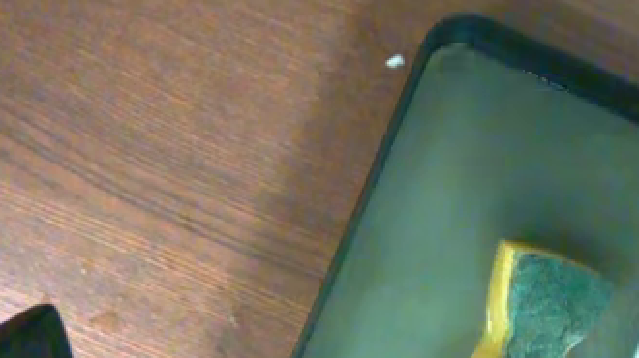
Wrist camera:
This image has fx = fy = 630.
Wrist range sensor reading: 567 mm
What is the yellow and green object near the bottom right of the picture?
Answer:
A sponge
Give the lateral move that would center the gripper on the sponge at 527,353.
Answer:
4.2 cm right or so.
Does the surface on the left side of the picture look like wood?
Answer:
Yes, it does.
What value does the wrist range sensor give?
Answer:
567 mm
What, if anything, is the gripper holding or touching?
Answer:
The gripper doesn't appear to be holding or touching anything.
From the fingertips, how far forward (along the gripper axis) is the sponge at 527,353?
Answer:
6.1 cm along the approach axis.
